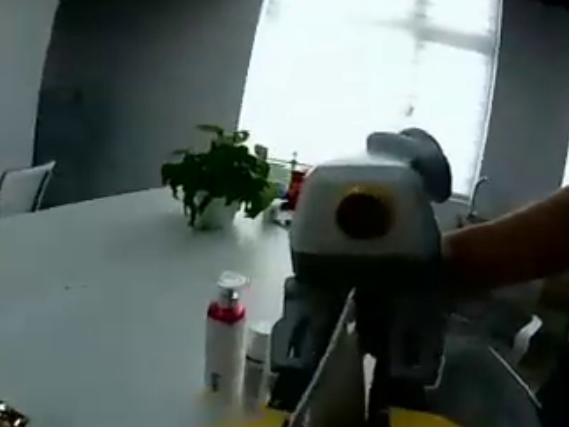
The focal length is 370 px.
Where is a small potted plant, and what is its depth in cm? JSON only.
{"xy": [223, 178], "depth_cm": 110.7}
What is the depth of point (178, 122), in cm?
272.7
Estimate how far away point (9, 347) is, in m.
0.401
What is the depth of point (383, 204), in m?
0.168
